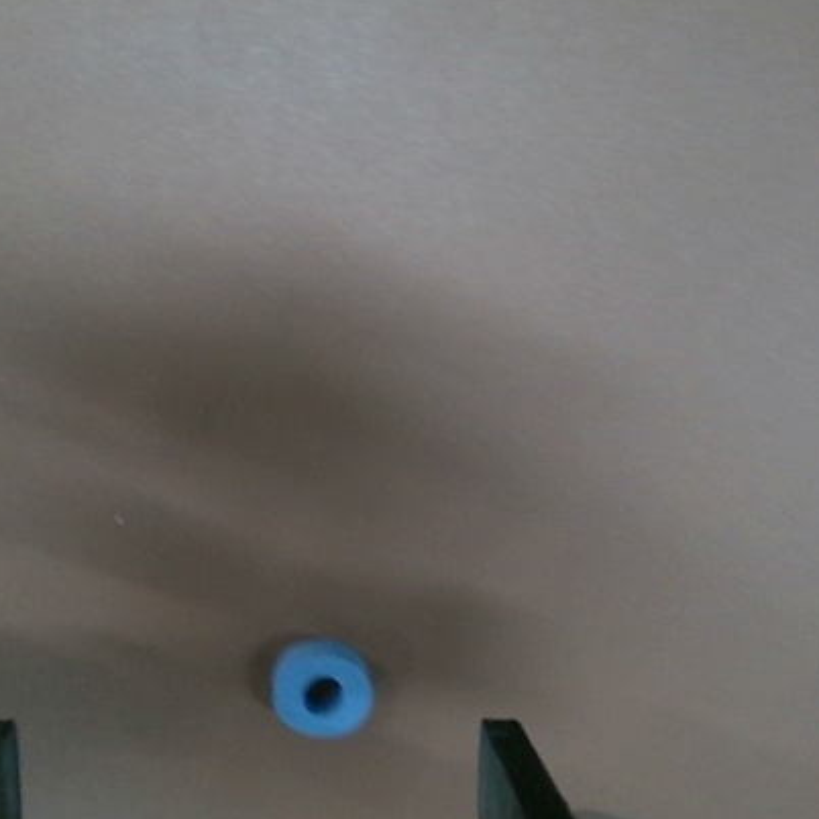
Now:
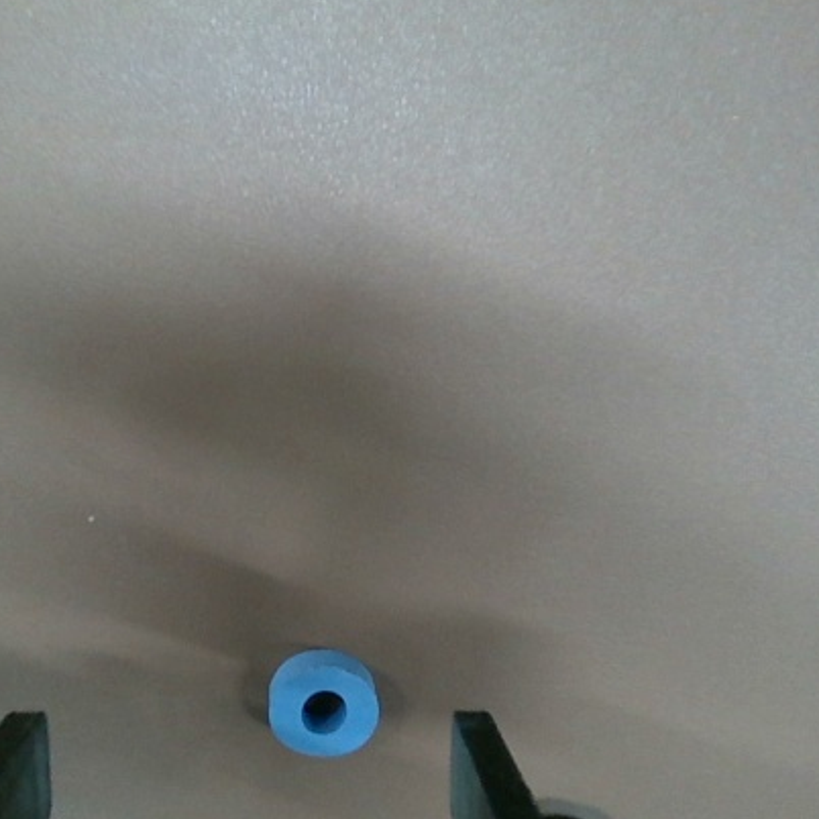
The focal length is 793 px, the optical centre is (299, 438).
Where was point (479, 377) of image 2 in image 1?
[464, 389]
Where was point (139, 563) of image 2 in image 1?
[153, 557]
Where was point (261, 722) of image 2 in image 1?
[265, 705]
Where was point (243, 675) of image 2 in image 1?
[248, 661]
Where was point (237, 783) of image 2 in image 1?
[242, 761]
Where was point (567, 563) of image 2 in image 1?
[546, 560]
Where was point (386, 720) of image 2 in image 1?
[380, 703]
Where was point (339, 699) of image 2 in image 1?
[337, 685]
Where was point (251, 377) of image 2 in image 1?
[256, 389]
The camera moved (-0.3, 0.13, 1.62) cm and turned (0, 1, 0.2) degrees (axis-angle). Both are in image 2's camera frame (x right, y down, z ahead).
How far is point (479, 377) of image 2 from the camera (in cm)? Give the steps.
Match in image 1: (464, 389)
Lens distortion: small
With the camera's turn undone = (464, 389) rotated by (0, -1, -0.2) degrees = (449, 389)
Parallax in x = 449 - 479 = -30 px
Pixels from centre = 449 - 299 = 150 px
Depth = (focal length * move right - pixels from centre * move ahead) / parallax = (793 * (-0.3) - 150 * 1.62) / (-30) = (-237.9 - 243) / (-30) = -480.9 / (-30) = 16.0 cm
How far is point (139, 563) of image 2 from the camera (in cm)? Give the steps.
Match in image 1: (153, 557)
Lens distortion: small
With the camera's turn undone = (153, 557) rotated by (0, -1, -0.2) degrees = (139, 558)
Parallax in y = 558 - 563 = -5 px, too small to triangulate
Depth ~ 17.6 cm
